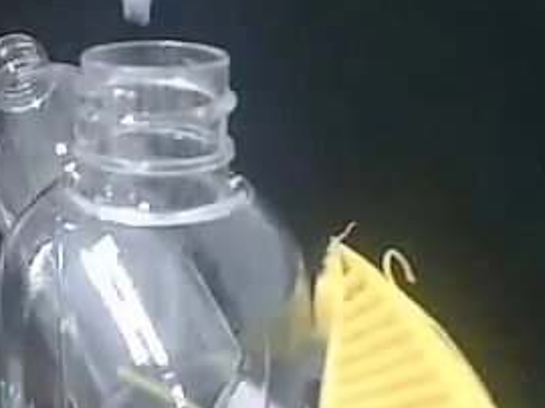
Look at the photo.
Of pixel (51,261) and pixel (543,132), is the latter farther from the camera? -> yes
70 millimeters — is pixel (237,402) closer than that to the camera? -> no
How far apart, point to point, are pixel (51,261) and pixel (237,402)? -> 29 millimeters
Is pixel (67,23) set back farther from the camera than pixel (162,211)? -> yes
Need the farther of pixel (103,144) and pixel (418,1) from the camera. -> pixel (418,1)
